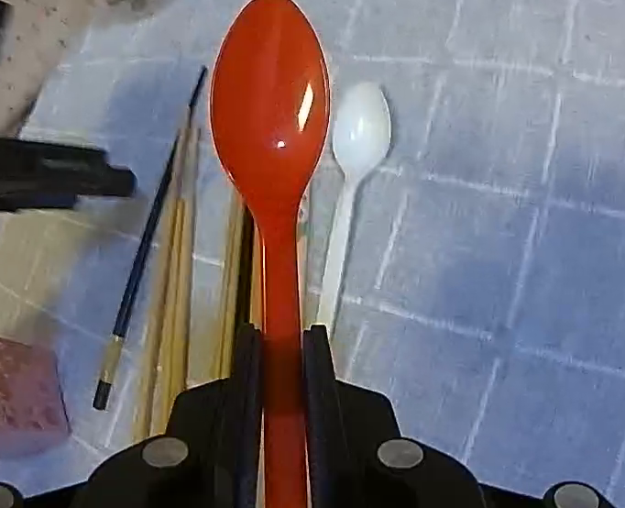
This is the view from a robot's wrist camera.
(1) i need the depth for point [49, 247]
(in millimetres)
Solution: 416 millimetres
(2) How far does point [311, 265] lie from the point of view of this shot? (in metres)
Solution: 0.309 metres
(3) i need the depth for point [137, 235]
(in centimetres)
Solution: 37.5 centimetres
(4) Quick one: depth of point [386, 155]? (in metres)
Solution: 0.308 metres
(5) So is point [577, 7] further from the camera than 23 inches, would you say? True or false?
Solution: false
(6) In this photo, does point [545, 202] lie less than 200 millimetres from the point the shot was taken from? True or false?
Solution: false
